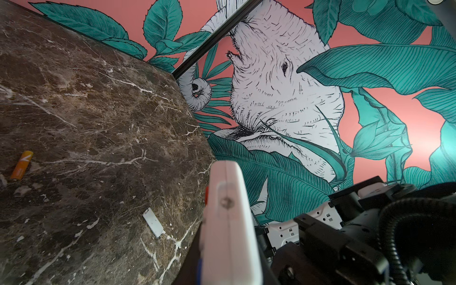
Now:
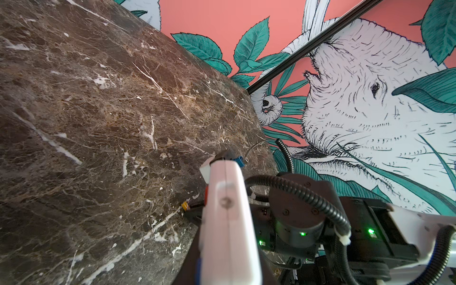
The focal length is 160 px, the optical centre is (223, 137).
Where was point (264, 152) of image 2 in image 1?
[197, 139]
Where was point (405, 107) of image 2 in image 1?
[306, 83]
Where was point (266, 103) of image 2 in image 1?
[196, 87]
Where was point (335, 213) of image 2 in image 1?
moved
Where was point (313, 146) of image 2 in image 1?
[242, 126]
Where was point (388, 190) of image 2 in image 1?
[298, 154]
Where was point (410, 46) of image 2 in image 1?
[306, 28]
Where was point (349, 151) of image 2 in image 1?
[270, 126]
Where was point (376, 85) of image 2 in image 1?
[285, 64]
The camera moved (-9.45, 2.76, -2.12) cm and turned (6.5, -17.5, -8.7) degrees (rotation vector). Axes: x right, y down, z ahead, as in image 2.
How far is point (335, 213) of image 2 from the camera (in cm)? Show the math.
Match in image 1: it moved, so can't triangulate
Estimated depth ≈ 13.7 cm
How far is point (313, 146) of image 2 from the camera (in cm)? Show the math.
Match in image 1: (242, 126)
Lens distortion: small
Without the rotation = (242, 126) rotated by (-6.5, 17.5, 8.7) degrees = (295, 151)
Disparity in x = 295 - 313 = -18 px
Pixels from centre = 295 - 223 = 72 px
Depth = (focal length · move right - pixels from centre · move ahead) / disparity = (160 · (-9.45) - 72 · (-2.12)) / (-18) = (-1512 - (-152.64)) / (-18) = -1359.36 / (-18) = 75.5 cm
